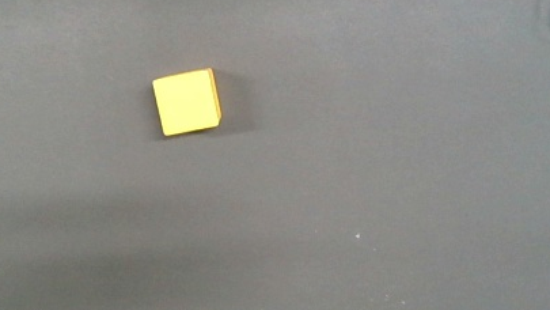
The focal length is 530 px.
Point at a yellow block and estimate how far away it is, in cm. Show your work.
Location: (186, 97)
Edges: (157, 108), (216, 96)
Size in pixels = sqrt((216 - 157)^2 + (108 - 96)^2) = 60 px
Real size ≈ 5.2 cm
Depth = focal length * real size / size in pixels = 530 * 5.2 / 60 = 45.9 cm
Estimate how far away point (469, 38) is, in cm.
49.3
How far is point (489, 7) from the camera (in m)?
0.487
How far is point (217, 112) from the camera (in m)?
0.477
